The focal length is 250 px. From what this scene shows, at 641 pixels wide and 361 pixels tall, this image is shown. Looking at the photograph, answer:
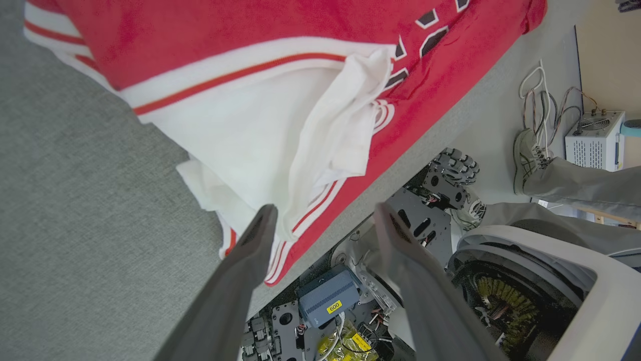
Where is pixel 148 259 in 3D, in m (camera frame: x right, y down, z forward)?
(-0.096, 0.049, 0.135)

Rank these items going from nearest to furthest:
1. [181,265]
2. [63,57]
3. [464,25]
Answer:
[63,57] < [181,265] < [464,25]

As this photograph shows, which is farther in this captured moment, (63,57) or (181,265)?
(181,265)

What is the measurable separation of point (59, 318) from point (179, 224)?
79 millimetres

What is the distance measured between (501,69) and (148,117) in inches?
12.50

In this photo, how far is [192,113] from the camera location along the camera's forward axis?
11.7 centimetres

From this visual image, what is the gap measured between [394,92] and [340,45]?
64mm

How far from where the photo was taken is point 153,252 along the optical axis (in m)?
0.135

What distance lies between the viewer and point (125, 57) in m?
0.103

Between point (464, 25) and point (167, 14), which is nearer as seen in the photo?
point (167, 14)

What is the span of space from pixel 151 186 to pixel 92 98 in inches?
1.89

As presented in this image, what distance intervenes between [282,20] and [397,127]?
119 mm

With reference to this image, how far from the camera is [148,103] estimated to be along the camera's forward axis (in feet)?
0.356

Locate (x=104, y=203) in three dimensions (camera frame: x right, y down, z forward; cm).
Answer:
(-10.8, 1.5, 12.0)

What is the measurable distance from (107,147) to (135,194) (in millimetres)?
26

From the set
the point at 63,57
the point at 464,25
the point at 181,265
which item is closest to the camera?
the point at 63,57

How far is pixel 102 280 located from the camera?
0.128 meters

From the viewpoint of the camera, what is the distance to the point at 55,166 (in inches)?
4.27

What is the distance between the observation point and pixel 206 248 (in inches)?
5.79

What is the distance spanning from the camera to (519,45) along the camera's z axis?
0.833ft

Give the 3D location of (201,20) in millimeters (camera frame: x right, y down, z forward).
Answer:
(-56, -73, 115)

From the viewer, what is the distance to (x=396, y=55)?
0.580 feet

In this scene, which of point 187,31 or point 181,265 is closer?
point 187,31
